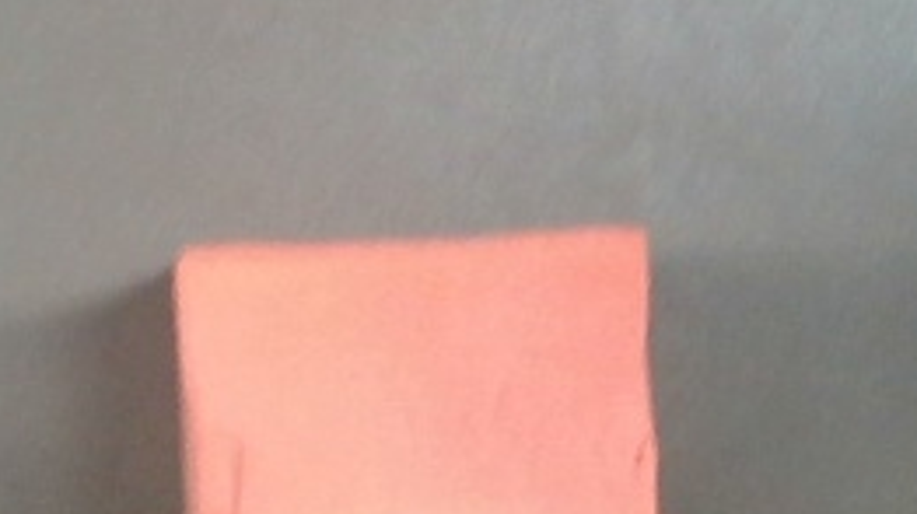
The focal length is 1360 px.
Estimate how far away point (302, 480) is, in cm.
16.6
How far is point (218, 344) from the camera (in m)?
0.168
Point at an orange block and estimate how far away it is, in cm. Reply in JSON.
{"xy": [418, 438], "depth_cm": 16.9}
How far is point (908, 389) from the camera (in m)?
0.229
